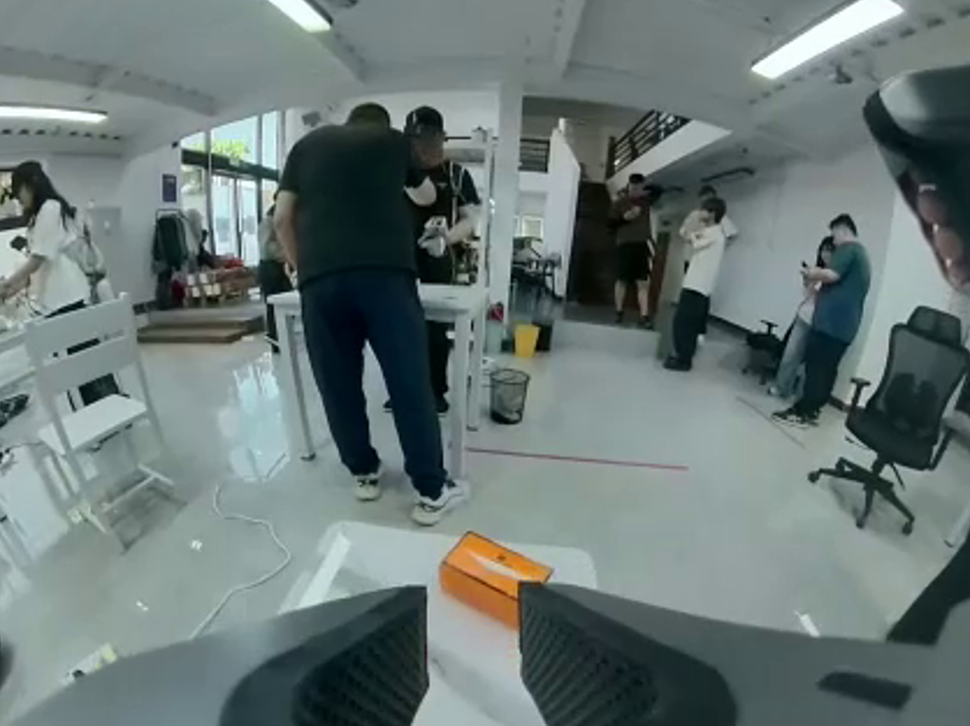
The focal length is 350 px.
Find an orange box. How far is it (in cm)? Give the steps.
Pixel: (483, 574)
Edges: (475, 609), (506, 549)
Size in the image = √((506 − 475)² + (609 − 549)²) = 68 px
Actual size ≈ 10.2 cm
Distance from the camera = focal length × actual size / size in the image = 350 × 10.2 / 68 = 52.5 cm
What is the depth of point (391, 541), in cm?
62.2
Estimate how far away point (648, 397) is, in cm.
255.2
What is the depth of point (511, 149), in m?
2.860
